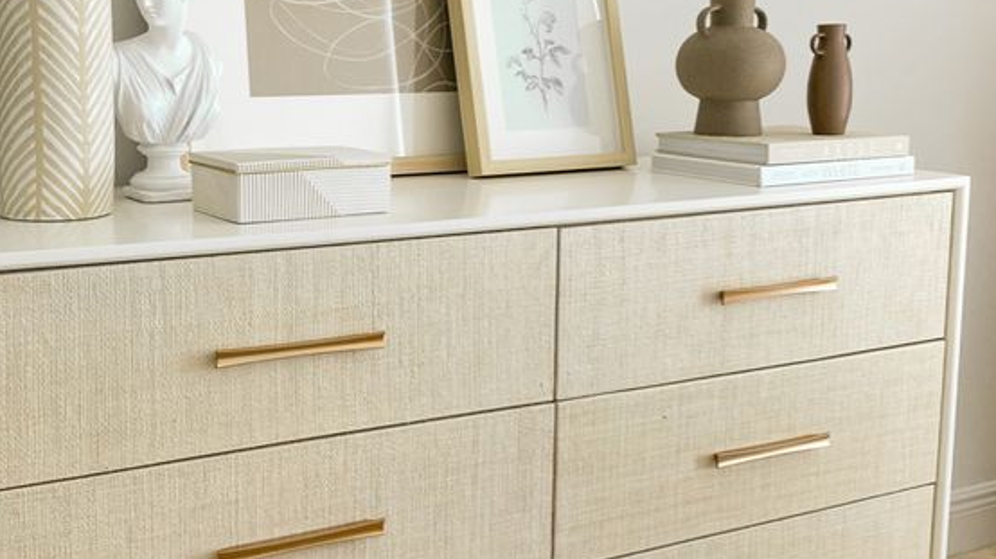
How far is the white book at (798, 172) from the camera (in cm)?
179.1
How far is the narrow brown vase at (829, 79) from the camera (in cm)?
187.2
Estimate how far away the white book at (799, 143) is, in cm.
178.9
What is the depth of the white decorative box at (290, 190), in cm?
144.0
